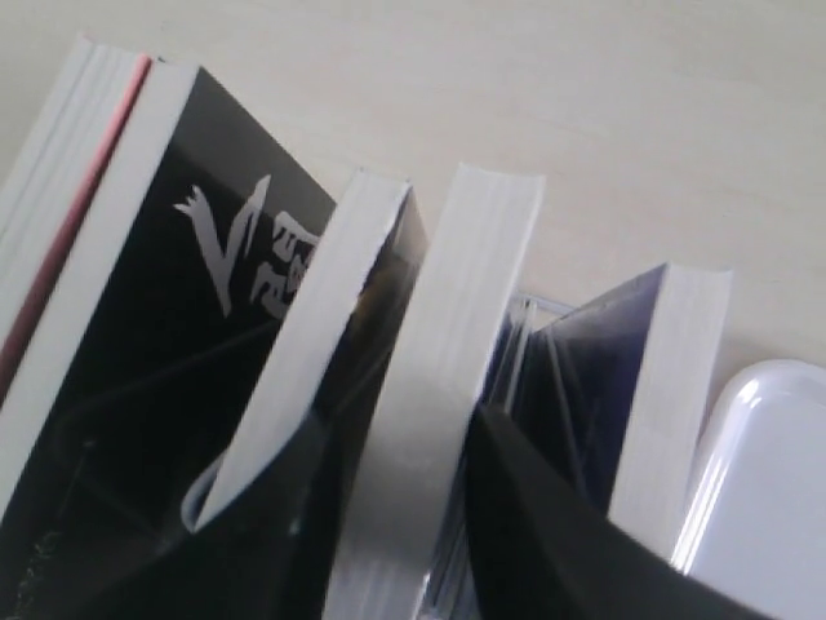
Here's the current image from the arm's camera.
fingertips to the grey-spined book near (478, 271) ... 0.5 inches to the right; 1.3 inches up; 0.3 inches forward
